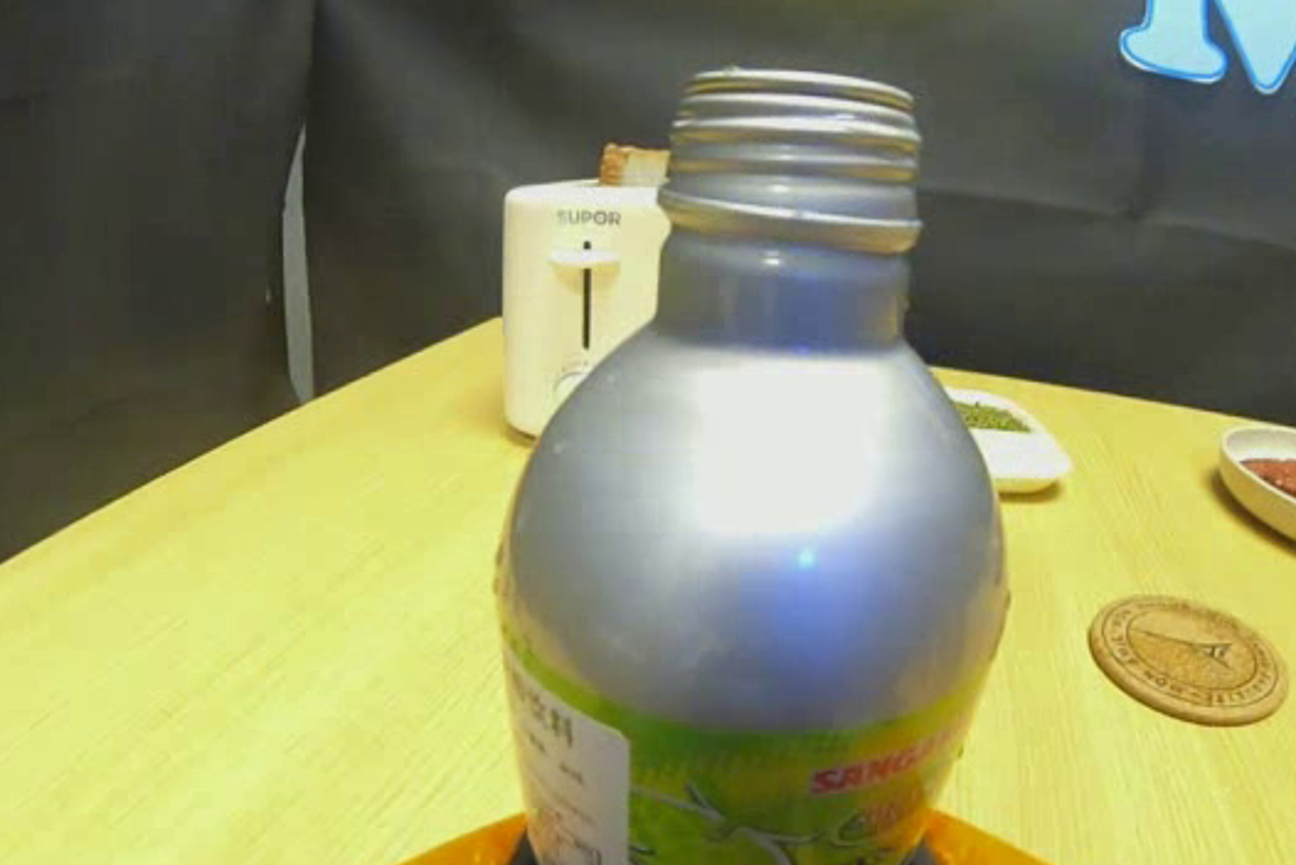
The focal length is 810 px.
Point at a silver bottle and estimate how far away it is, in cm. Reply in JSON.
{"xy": [747, 572], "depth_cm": 7.6}
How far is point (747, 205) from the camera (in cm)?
7.6
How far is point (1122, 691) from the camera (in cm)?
26.9
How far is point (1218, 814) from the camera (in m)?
0.206
